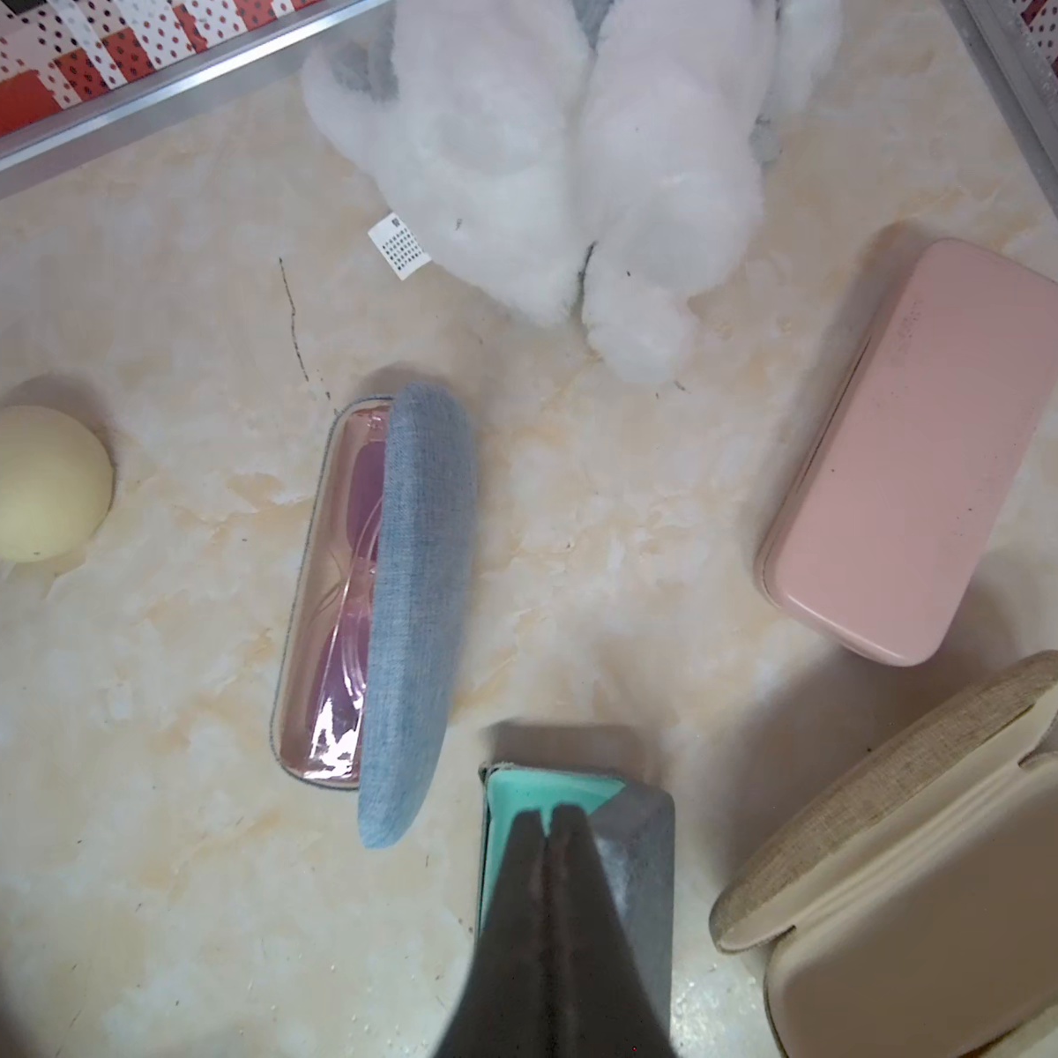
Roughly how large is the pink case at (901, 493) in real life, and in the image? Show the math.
Real size ≈ 17.3 cm
Edges: (831, 634), (1016, 264)
Apparent size = √((1016 − 831)² + (634 − 264)²) = 414 px
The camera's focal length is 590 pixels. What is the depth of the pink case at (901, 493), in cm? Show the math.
Depth = focal length × real size / apparent size = 590 × 17.3 / 414 = 24.7 cm
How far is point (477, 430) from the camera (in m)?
0.30
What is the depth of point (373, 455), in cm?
27.5
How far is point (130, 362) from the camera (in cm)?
32.3
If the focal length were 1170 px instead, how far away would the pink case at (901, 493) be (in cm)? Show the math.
Depth = focal length × real size / apparent size = 1170 × 17.3 / 414 = 48.9 cm
